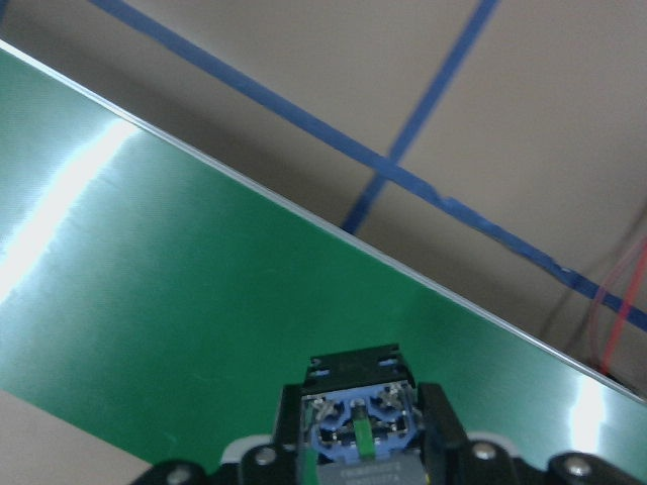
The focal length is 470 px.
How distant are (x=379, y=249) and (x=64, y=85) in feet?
0.605

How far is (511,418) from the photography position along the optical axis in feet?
0.759

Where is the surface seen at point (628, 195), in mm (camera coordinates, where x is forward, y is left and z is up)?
(279, -179, 26)

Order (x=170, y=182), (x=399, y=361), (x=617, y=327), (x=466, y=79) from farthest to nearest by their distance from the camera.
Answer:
(x=617, y=327) > (x=466, y=79) > (x=170, y=182) > (x=399, y=361)

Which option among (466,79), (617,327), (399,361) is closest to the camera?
(399,361)

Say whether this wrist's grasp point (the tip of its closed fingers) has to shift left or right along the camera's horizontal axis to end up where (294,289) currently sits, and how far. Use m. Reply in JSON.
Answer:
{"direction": "left", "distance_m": 0.027}

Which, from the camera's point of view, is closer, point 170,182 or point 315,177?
point 170,182

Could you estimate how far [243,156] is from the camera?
0.279 m

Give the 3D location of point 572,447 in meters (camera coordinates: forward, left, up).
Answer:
(0.234, -0.122, -0.105)

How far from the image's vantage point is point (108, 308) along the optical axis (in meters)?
0.223

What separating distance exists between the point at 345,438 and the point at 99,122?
17.0cm

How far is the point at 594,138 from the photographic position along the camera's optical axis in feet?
0.898

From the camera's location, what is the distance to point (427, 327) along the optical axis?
8.82 inches

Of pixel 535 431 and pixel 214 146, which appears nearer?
pixel 535 431

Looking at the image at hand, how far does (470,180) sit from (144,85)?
0.200 meters

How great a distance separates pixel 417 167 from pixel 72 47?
0.698ft

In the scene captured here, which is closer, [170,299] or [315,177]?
[170,299]

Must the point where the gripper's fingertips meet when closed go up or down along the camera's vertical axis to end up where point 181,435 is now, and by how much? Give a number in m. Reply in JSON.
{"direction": "down", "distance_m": 0.038}

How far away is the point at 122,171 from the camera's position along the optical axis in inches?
8.38

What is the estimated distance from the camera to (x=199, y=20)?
0.266m

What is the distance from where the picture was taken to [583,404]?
23.0 centimetres

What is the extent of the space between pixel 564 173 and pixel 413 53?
4.49 inches

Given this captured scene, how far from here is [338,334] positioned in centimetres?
22.5

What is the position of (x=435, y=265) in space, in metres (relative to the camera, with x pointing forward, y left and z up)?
(0.288, -0.065, -0.016)

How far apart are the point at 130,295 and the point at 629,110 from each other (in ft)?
0.957

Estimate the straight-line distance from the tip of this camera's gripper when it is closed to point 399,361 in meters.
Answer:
0.022

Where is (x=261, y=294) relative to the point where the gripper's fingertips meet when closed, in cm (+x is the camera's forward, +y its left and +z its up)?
(6.2, 4.3, 3.4)
